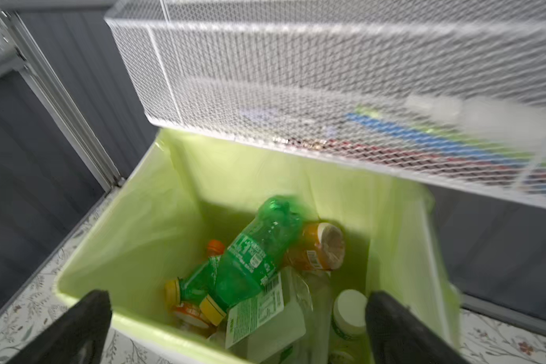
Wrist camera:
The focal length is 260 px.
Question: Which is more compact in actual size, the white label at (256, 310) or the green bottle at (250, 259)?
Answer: The white label.

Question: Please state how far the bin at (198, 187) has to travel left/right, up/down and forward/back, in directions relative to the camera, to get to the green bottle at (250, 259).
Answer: Right 3.0 inches, down 2.8 inches and back 3.4 inches.

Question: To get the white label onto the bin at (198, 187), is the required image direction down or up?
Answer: Up.

